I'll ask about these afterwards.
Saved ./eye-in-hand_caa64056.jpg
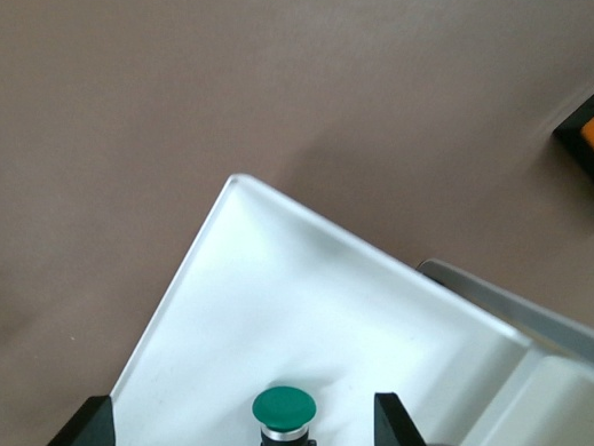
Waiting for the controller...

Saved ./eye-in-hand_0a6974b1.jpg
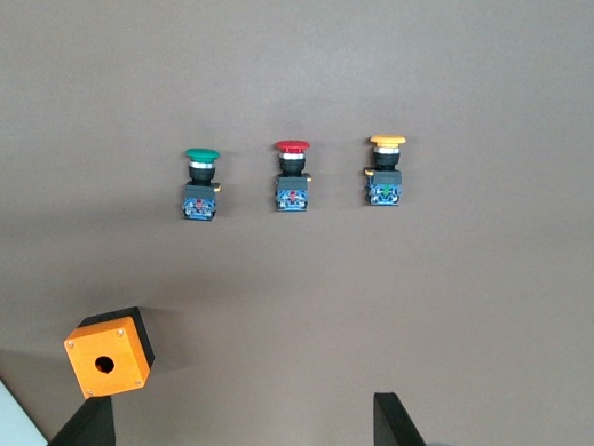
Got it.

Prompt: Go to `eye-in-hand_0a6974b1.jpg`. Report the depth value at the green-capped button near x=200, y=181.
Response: 0.49 m

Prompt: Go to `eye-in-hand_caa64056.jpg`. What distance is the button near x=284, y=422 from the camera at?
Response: 0.26 m

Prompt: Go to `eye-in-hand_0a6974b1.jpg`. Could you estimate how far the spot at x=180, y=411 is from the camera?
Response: 0.58 m

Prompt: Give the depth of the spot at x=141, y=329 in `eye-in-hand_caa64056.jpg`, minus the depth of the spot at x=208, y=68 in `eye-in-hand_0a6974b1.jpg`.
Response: -0.13 m

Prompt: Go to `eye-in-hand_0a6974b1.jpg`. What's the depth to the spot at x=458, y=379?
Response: 0.60 m

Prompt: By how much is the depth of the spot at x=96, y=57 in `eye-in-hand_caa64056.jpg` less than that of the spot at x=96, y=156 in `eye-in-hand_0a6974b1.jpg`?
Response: 0.17 m

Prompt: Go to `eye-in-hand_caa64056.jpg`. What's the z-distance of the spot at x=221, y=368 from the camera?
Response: 0.28 m

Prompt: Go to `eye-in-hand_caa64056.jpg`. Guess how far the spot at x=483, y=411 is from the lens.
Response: 0.27 m

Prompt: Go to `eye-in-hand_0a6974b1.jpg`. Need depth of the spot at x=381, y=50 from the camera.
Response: 0.50 m

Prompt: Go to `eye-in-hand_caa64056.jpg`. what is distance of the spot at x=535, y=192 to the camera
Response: 0.36 m

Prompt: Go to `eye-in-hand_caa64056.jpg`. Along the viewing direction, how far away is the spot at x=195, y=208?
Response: 0.34 m

